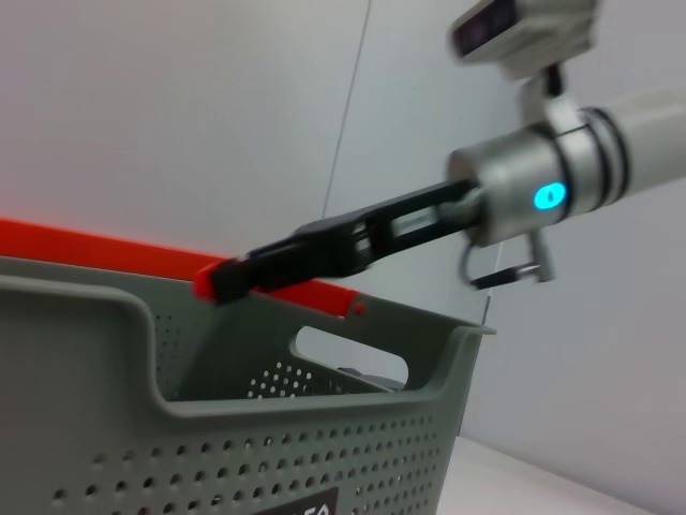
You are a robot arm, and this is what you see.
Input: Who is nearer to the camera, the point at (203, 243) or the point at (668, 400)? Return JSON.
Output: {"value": "point at (203, 243)"}
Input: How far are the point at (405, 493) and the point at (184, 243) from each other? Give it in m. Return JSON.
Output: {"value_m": 0.273}
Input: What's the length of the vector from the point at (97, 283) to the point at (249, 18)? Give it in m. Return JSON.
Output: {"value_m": 0.244}
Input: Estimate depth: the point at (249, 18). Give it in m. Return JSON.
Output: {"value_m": 0.533}
